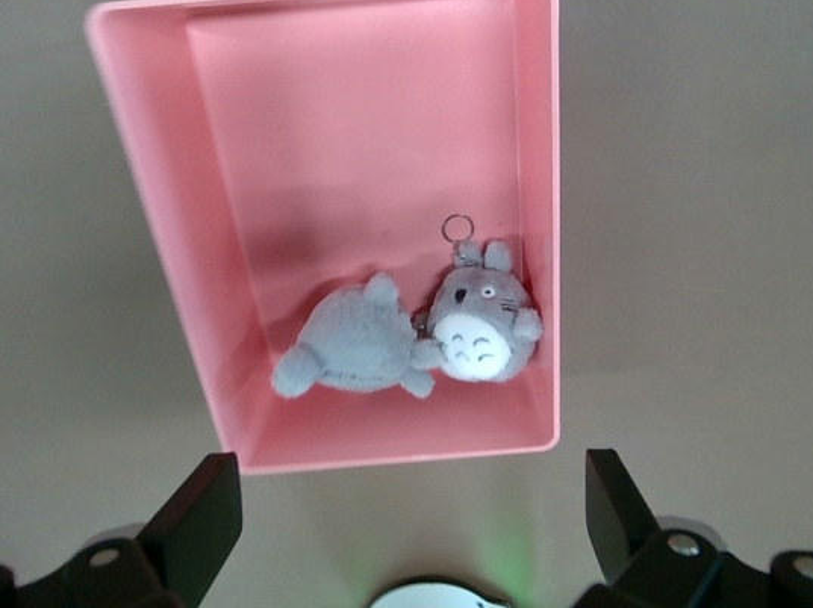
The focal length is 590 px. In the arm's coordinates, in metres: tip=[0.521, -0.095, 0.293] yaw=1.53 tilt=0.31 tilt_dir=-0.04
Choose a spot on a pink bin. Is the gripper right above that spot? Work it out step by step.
Pink bin: pixel (308, 127)
Where the gripper would land: (431, 165)
Offset right in the picture ~ -0.087 m
Offset up in the picture ~ 0.030 m
Picture right, in the arm's axes = (cos(yaw), sin(yaw)) = (cos(1.53), sin(1.53)) = (0.041, 0.999)
Picture up, in the arm's axes = (-sin(yaw), cos(yaw)) = (-0.999, 0.041)
Move = offset right * picture right + offset up * picture up = -0.087 * (0.041, 0.999) + 0.030 * (-0.999, 0.041) = (-0.034, -0.086) m
Target = tip + move = (0.521, -0.095) + (-0.034, -0.086) = (0.487, -0.181) m
Length of the move = sqrt((-0.034)**2 + (-0.086)**2) = 0.092 m
Lined up (within 0.02 m)? 0.092 >= 0.02, so no
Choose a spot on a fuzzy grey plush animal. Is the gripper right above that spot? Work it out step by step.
Fuzzy grey plush animal: pixel (359, 344)
Where the gripper would land: (431, 165)
Offset right in the picture ~ -0.053 m
Offset up in the picture ~ -0.110 m
Picture right, in the arm's axes = (cos(yaw), sin(yaw)) = (cos(1.53), sin(1.53)) = (0.041, 0.999)
Picture up, in the arm's axes = (-sin(yaw), cos(yaw)) = (-0.999, 0.041)
Move = offset right * picture right + offset up * picture up = -0.053 * (0.041, 0.999) + (-0.110) * (-0.999, 0.041) = (0.108, -0.057) m
Target = tip + move = (0.521, -0.095) + (0.108, -0.057) = (0.629, -0.152) m
Length of the move = sqrt(0.108**2 + (-0.057)**2) = 0.122 m
Lined up (within 0.02 m)? 0.122 >= 0.02, so no
